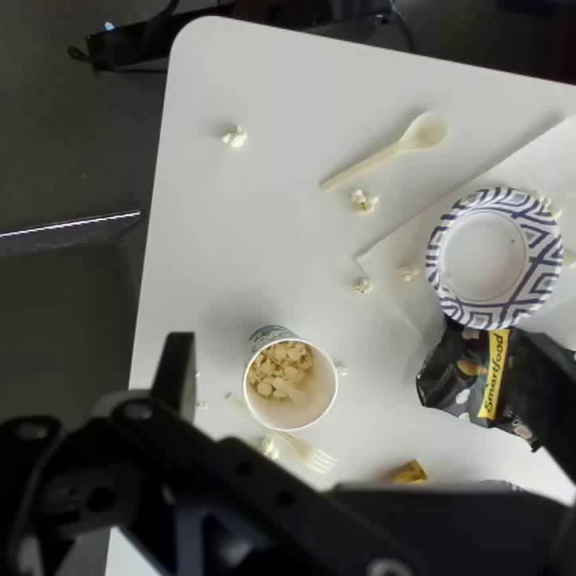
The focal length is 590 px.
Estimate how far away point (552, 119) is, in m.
0.631
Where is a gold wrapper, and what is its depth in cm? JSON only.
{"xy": [408, 473], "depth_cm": 68.2}
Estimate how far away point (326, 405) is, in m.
0.539
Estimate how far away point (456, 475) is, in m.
0.699
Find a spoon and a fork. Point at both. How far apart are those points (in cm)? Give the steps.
Spoon: pixel (387, 151), depth ≈ 61.6 cm
Fork: pixel (306, 452), depth ≈ 67.1 cm
Gap across the image ≈ 34.1 cm
Depth gap = 67.1 − 61.6 = 5.5 cm
Total distance = √(gap across the image² + depth gap²) = √(34.1² + 5.5²) = 34.5 cm
